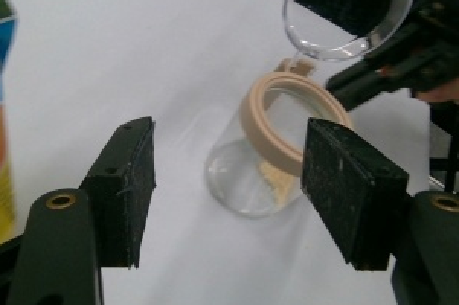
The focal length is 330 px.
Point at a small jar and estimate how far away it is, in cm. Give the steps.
Position in the image: (281, 105)
Edges: (228, 206), (316, 85)
Span in pixels = √((316 - 228)² + (206 - 85)²) = 150 px
True span ≈ 11.8 cm
Depth = focal length × true span / span in pixels = 330 × 11.8 / 150 = 26.0 cm
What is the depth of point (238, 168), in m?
0.291
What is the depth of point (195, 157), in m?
0.288
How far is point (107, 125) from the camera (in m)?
0.279
